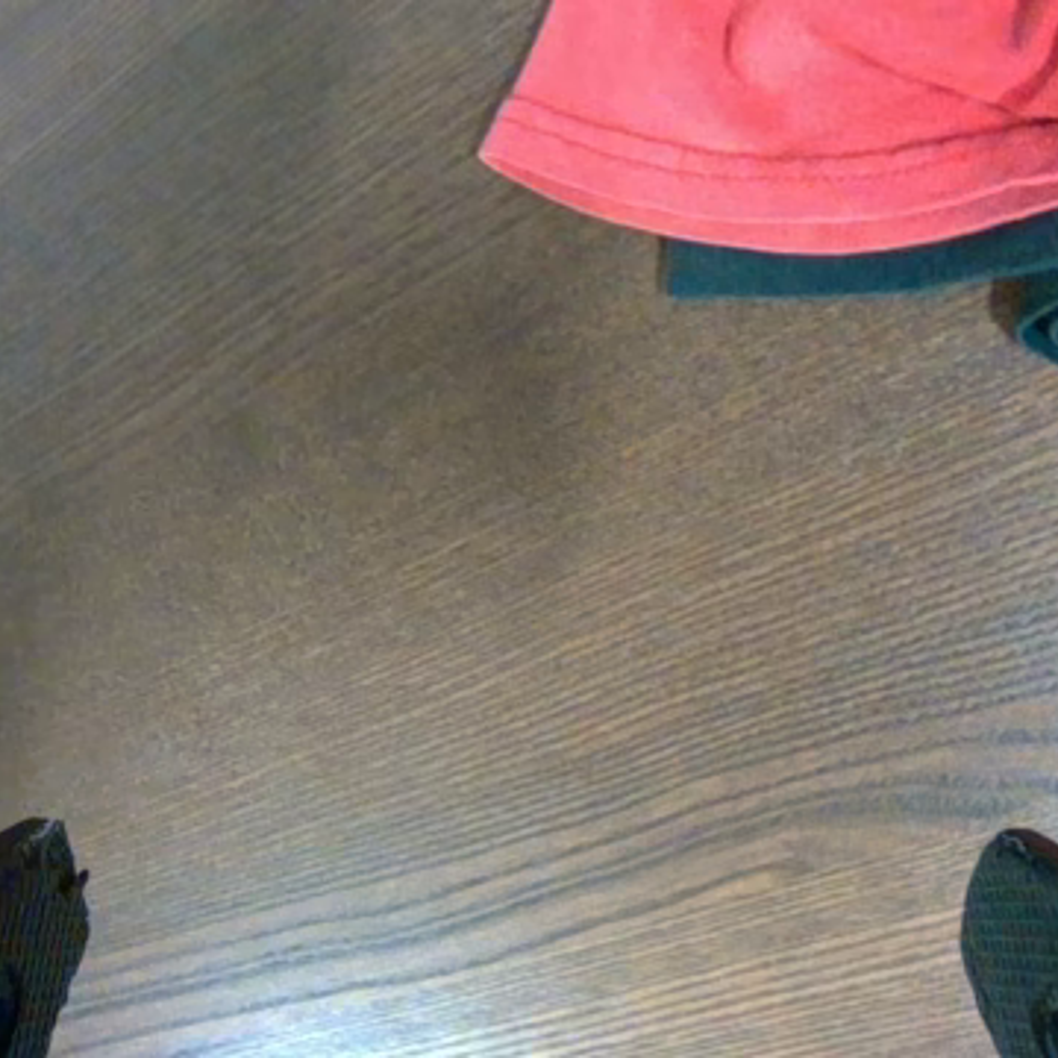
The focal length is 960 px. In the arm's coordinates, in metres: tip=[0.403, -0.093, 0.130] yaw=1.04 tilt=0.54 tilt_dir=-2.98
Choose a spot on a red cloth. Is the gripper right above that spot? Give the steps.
Red cloth: at (1003, 107)
Where the gripper would land: (737, 664)
Error right in the picture ≈ 0.054 m
Error up in the picture ≈ 0.117 m
Picture right, in the arm's axes = (cos(yaw), sin(yaw)) = (cos(1.04), sin(1.04)) = (0.506, 0.862)
Picture up, in the arm's axes = (-sin(yaw), cos(yaw)) = (-0.862, 0.506)
Move = error right × picture right + error up × picture up = 0.054 × (0.506, 0.862) + 0.117 × (-0.862, 0.506) = (-0.074, 0.106) m
Target = tip + move = (0.403, -0.093) + (-0.074, 0.106) = (0.329, 0.013) m
Distance to move = √((-0.074)² + 0.106²) = 0.129 m
Lined up (within 0.02 m)? 0.129 ≥ 0.02, so no
